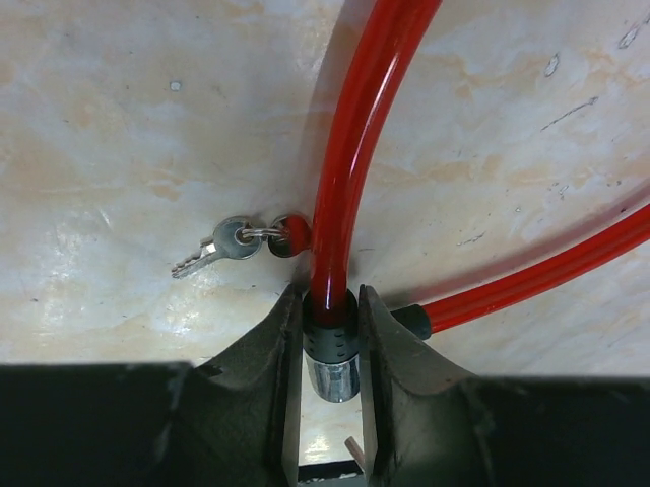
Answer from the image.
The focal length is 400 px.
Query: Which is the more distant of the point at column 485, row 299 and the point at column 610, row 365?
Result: point at column 610, row 365
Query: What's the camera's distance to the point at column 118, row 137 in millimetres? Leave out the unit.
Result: 92
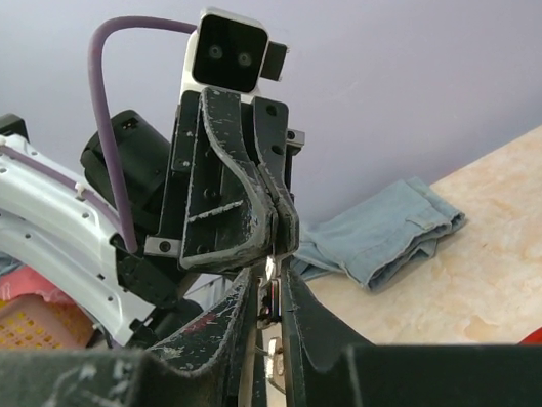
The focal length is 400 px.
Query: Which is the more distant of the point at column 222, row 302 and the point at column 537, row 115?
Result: point at column 537, row 115
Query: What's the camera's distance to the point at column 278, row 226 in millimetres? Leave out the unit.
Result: 146
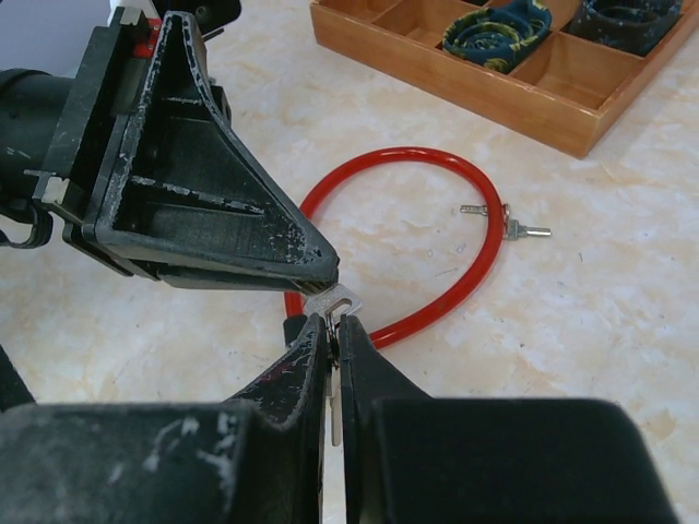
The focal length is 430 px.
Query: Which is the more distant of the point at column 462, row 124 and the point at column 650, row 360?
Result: point at column 462, row 124
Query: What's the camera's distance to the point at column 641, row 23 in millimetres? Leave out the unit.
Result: 369
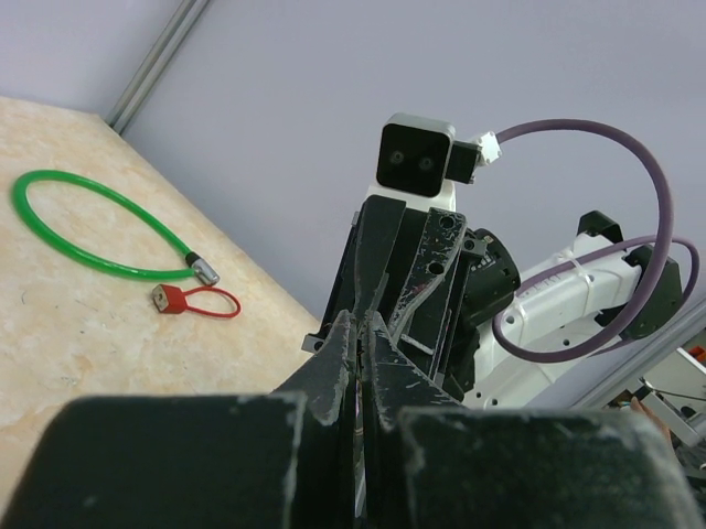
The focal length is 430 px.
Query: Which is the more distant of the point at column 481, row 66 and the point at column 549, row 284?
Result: point at column 481, row 66
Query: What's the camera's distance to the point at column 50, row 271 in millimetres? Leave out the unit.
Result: 439
